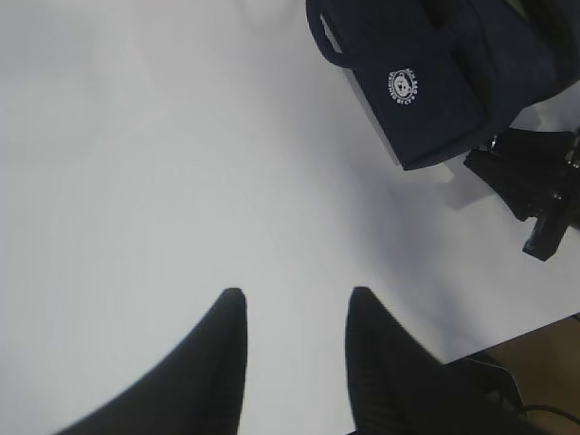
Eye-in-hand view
Can you tell how far the spot at pixel (152, 13) is from the camera (mm)? Tell me briefly. Answer: The depth is 477 mm.
Estimate depth: the spot at pixel (376, 186). Answer in mm. Tell me briefly. Answer: It's 479 mm away.
How far away does the spot at pixel (170, 56) sit from the point where this was shot (mm)? Tell me briefly. Answer: 473 mm or so.
Depth check: is the spot at pixel (508, 423) in front of the spot at pixel (272, 99) from the camera's point of view? (Y/N) Answer: Y
Depth estimate for the spot at pixel (147, 226), please. Answer in mm. Tell me briefly. Answer: About 451 mm.
